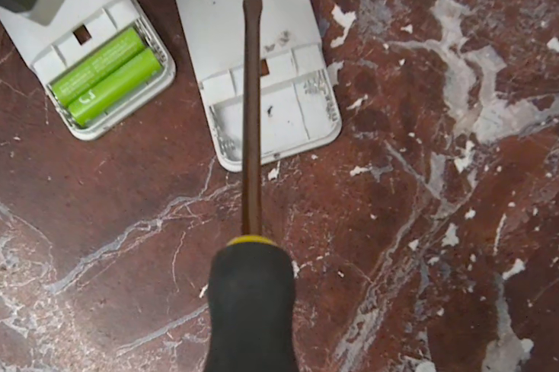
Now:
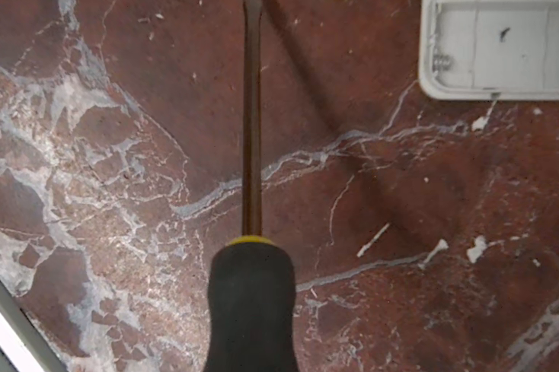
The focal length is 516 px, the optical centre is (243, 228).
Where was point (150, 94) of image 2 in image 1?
[16, 199]
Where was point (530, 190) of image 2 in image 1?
[323, 217]
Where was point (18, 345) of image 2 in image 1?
out of view
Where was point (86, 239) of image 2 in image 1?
out of view
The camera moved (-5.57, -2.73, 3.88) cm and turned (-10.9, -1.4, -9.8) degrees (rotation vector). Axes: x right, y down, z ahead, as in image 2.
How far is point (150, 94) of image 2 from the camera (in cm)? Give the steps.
Match in image 1: (16, 199)
Lens distortion: small, but non-square pixels can throw off triangulation
Depth by eye ≈ 18.9 cm
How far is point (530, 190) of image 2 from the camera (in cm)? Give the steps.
Match in image 1: (323, 217)
Lens distortion: small
Without the rotation = (323, 217) rotated by (10.9, 1.4, 9.8) degrees = (347, 133)
Parallax in x = 347 - 530 = -183 px
Pixels from centre = 347 - 243 = 104 px
Depth = (focal length × move right - pixels from centre × move ahead) / parallax = (516 × (-5.57) - 104 × 3.88) / (-183) = (-2874.12 - 403.52) / (-183) = -3277.64 / (-183) = 17.9 cm
